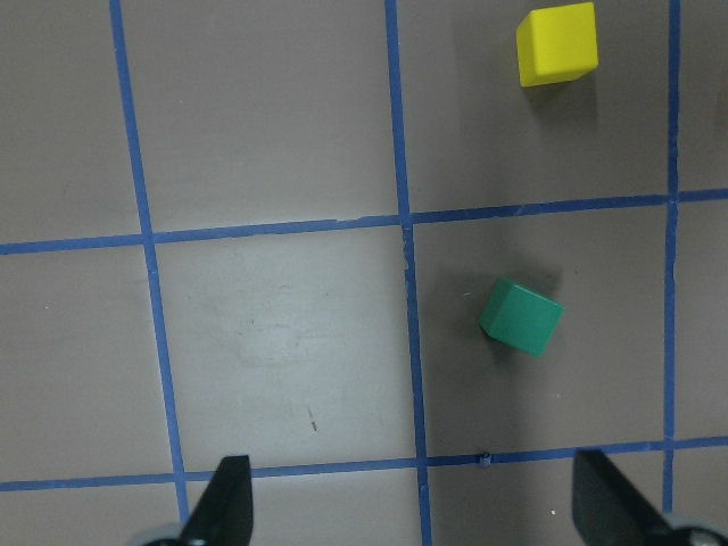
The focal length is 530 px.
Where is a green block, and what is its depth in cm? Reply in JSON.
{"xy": [522, 316], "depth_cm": 44.5}
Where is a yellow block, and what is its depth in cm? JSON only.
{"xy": [556, 42], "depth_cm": 41.3}
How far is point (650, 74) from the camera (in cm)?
46.2
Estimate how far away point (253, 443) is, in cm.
52.2
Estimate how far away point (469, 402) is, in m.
0.51
